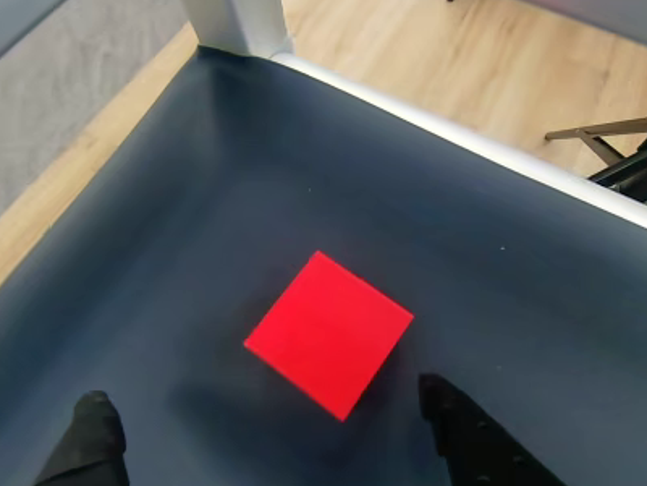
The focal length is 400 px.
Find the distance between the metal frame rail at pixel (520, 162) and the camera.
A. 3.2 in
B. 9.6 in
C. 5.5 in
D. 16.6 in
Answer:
C
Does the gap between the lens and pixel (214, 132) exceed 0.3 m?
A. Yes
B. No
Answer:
B
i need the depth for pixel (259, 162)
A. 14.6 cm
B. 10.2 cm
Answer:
A
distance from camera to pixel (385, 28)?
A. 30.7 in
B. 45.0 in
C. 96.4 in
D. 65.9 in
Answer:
B
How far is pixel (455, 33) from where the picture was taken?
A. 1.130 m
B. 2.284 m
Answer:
A
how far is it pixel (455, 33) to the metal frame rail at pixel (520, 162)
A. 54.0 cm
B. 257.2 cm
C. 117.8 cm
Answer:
C
